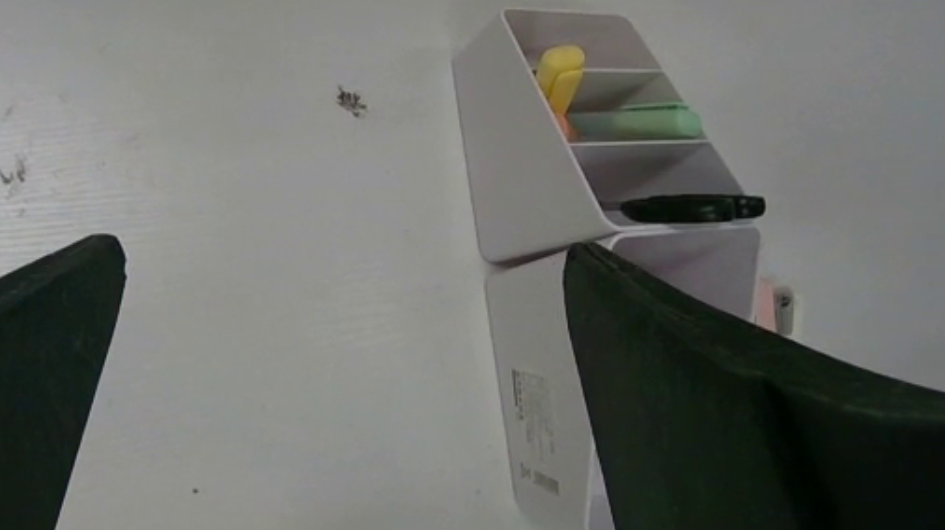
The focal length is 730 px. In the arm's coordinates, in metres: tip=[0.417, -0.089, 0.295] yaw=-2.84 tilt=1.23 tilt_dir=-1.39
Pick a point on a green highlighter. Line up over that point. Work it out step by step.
Green highlighter: at (645, 120)
Going straight down, the gripper lands at: (192, 354)
Gap right in the picture ≈ 0.226 m
Gap up in the picture ≈ 0.127 m
Picture right, in the arm's axes = (cos(yaw), sin(yaw)) = (cos(-2.84), sin(-2.84)) = (-0.955, -0.297)
Picture up, in the arm's axes = (-sin(yaw), cos(yaw)) = (0.297, -0.955)
Move = gap right * picture right + gap up * picture up = 0.226 * (-0.955, -0.297) + 0.127 * (0.297, -0.955) = (-0.178, -0.188) m
New position = tip + move = (0.417, -0.089) + (-0.178, -0.188) = (0.239, -0.277) m
Length of the move = sqrt((-0.178)^2 + (-0.188)^2) = 0.259 m
Lined up before the move (within 0.02 m)? 0.259 >= 0.02, so no
